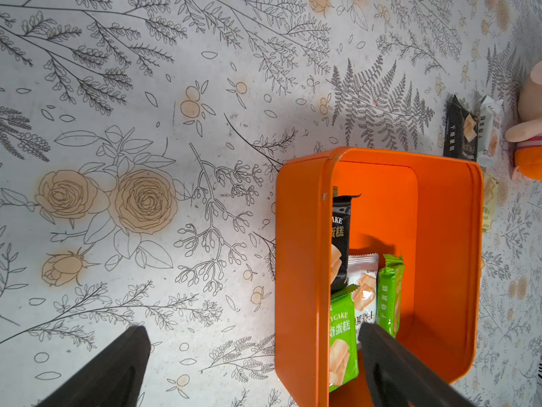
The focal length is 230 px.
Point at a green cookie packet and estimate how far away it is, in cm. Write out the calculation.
Position in the image: (343, 355)
Edges: (343, 289), (343, 383)
Apparent size = 383 − 289 = 94 px
Real size ≈ 7.2 cm
Distance from the camera = focal length × real size ÷ apparent size = 230 × 7.2 ÷ 94 = 17.6 cm
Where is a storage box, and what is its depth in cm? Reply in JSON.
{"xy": [418, 207], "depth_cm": 26.0}
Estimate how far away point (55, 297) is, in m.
0.132
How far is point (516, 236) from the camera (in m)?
0.387
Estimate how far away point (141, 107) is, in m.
0.146
